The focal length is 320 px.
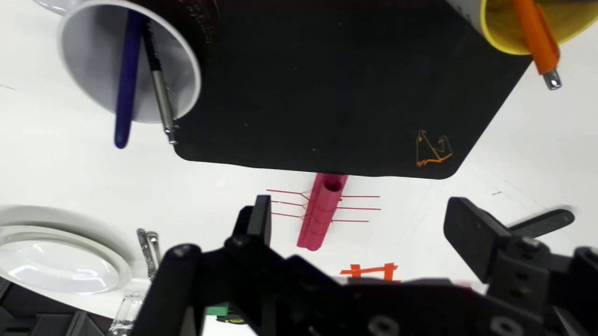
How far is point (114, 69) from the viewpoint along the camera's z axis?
250 mm

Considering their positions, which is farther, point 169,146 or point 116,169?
point 116,169

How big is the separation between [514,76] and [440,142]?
0.100 metres

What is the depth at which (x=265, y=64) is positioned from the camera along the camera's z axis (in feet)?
1.039

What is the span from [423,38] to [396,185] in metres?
0.211

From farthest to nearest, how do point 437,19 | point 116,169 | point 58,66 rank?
point 116,169 > point 58,66 > point 437,19

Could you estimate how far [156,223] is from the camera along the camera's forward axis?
20.11 inches

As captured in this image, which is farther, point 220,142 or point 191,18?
point 220,142

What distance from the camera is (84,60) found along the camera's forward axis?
22.3cm

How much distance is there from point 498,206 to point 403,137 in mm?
230

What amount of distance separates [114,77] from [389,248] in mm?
501

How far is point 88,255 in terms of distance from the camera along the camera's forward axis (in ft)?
1.760

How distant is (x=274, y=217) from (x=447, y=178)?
10.17 inches

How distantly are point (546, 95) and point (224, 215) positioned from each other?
17.32 inches

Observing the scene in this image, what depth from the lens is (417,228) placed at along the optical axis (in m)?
0.530

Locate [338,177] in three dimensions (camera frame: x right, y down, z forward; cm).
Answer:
(6.0, 1.4, 43.3)

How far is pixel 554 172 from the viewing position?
17.22 inches

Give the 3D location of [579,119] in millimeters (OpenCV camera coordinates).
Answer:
(333, -57, 374)

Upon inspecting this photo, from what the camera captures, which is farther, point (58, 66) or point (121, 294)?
point (121, 294)

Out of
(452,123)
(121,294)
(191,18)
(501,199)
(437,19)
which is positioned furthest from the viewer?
(121,294)

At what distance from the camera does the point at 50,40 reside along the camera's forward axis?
0.981 ft

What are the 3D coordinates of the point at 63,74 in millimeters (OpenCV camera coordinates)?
(-234, -94, 324)

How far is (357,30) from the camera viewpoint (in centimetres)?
29.4
